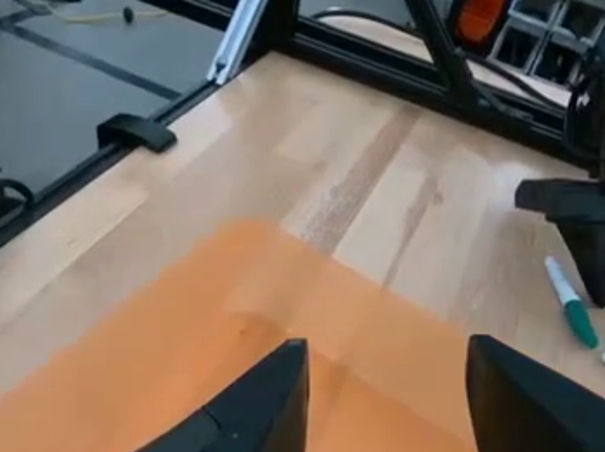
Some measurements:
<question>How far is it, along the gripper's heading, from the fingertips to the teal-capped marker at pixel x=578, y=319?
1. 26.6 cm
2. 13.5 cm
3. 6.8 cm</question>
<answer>1</answer>
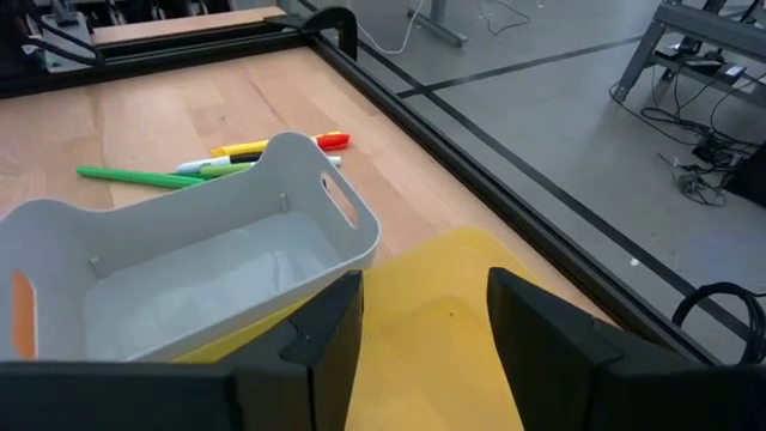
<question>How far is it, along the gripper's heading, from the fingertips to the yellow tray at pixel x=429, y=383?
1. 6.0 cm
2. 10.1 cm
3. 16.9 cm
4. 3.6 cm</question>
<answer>2</answer>
